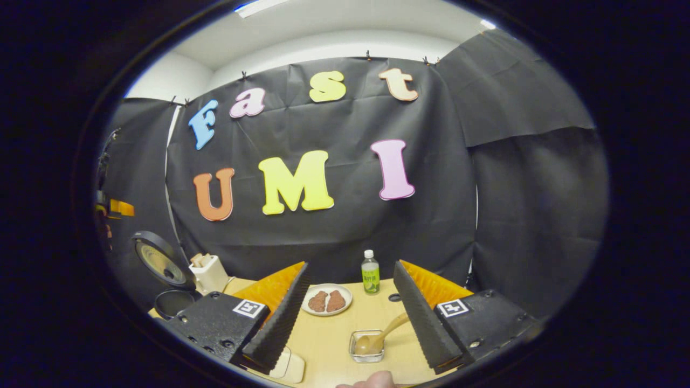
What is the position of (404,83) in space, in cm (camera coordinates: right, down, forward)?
(32.8, -75.1, 74.9)

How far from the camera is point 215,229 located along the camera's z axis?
0.727 meters

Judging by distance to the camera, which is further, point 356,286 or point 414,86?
point 414,86

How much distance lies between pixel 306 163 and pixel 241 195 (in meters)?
0.384

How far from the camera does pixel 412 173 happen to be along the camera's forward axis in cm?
76.9

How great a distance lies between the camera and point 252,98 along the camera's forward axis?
710 millimetres

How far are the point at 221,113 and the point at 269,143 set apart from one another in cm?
45.5

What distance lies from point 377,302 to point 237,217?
0.773 m

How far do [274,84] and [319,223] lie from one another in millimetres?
919

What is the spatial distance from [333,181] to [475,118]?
2.695ft

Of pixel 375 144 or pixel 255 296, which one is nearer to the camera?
pixel 255 296

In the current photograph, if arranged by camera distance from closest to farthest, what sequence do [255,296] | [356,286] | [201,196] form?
[255,296] < [356,286] < [201,196]

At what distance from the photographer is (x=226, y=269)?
2.404ft

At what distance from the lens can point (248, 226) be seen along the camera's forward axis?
2.470 feet

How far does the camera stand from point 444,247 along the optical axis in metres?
0.774

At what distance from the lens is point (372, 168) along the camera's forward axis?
772 millimetres

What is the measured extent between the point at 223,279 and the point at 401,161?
1081 millimetres

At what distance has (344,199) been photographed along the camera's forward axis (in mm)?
777

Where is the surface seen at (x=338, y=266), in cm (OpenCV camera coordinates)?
(-4.7, 37.8, 77.6)

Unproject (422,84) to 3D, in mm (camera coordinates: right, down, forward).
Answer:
(438, -753, 735)

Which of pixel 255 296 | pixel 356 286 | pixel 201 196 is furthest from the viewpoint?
pixel 201 196

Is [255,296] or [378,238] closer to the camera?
[255,296]

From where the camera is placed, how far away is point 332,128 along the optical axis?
772 millimetres
